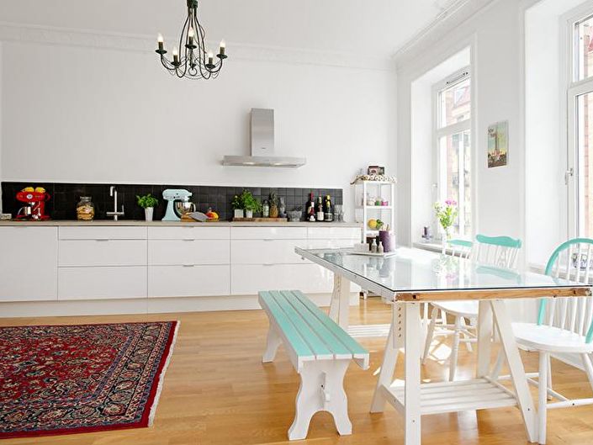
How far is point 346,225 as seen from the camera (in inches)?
200

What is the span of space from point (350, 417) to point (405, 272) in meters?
0.77

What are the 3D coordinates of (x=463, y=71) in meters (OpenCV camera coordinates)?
(1.68, -1.52, 4.87)

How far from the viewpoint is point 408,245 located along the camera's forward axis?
5543mm

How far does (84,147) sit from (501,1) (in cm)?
413

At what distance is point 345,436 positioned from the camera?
85.3 inches

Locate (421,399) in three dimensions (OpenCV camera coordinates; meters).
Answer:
(0.55, 0.78, 2.13)

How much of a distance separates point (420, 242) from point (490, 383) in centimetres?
315

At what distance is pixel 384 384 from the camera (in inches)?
91.8

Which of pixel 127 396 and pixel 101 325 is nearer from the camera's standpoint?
pixel 127 396

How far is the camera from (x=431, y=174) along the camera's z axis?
555 cm

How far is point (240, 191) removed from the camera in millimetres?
5437

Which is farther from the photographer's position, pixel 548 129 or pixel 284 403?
pixel 548 129

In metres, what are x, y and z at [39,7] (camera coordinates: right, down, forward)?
(-2.30, -1.91, 4.42)

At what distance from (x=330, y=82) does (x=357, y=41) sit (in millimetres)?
618

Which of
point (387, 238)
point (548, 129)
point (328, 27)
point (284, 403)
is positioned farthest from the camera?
point (328, 27)

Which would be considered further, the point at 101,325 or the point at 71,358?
the point at 101,325

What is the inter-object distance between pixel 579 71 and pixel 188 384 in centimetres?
338

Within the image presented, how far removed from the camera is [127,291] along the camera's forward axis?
466cm

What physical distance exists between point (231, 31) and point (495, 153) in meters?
2.79

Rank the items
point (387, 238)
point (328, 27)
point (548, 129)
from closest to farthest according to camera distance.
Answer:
point (387, 238) < point (548, 129) < point (328, 27)

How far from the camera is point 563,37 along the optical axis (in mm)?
3548

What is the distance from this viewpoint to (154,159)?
523 centimetres
